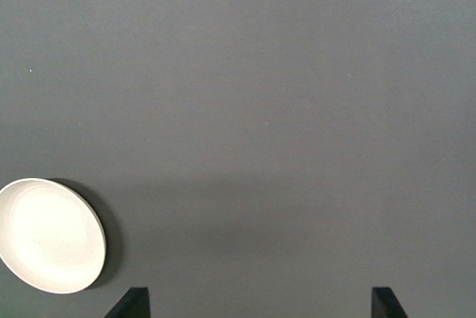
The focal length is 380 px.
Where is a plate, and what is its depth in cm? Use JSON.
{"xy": [46, 231], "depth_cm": 61.5}
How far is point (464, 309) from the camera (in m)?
0.56
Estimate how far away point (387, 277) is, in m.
0.56
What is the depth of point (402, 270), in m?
0.55
